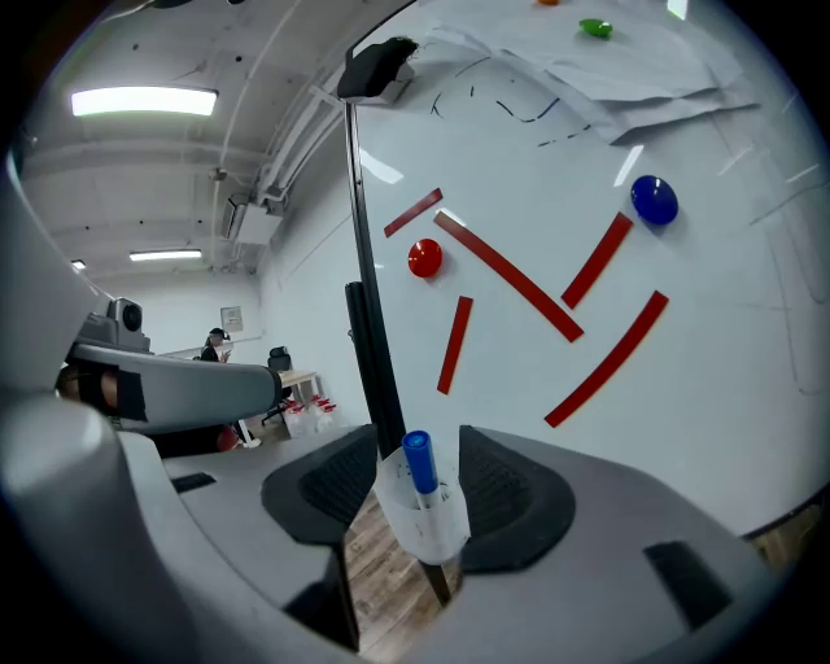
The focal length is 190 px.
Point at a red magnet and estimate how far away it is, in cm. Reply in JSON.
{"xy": [424, 258], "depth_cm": 14.0}
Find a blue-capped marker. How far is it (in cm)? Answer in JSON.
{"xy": [418, 463], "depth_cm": 9.9}
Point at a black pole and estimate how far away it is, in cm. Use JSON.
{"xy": [370, 326], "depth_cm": 19.4}
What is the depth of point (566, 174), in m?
0.08
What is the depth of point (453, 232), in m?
0.13
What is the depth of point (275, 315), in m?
3.13
